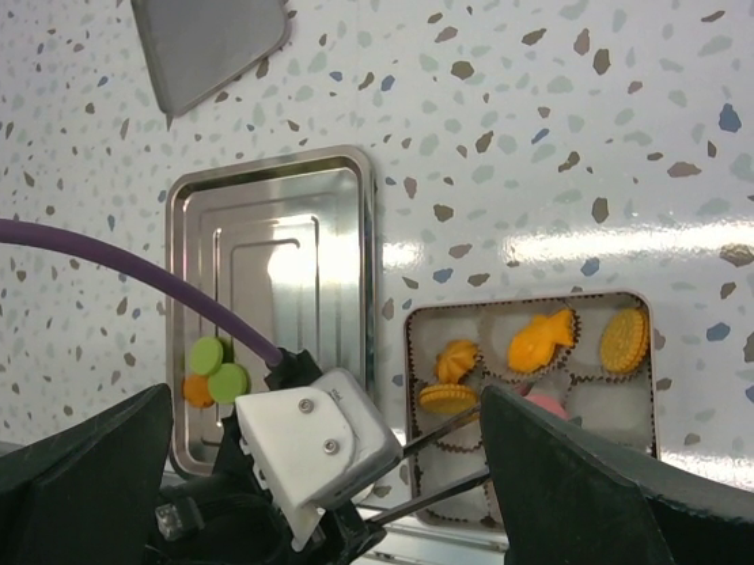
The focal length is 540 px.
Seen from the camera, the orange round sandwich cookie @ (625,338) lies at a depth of 38.1 centimetres.
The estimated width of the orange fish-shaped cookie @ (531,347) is 3.1 centimetres.
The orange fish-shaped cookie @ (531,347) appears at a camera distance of 41.8 centimetres.
